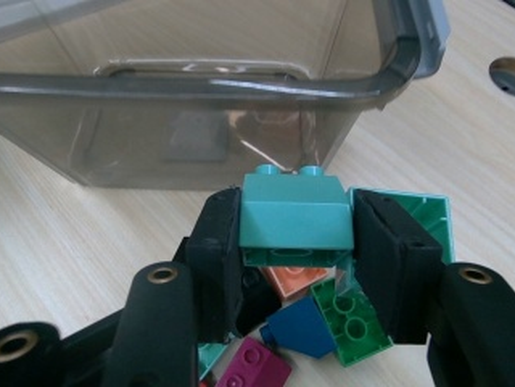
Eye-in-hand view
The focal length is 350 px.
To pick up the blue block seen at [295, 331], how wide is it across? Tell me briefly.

Side to side, the width of the blue block seen at [295, 331] is about 30 mm.

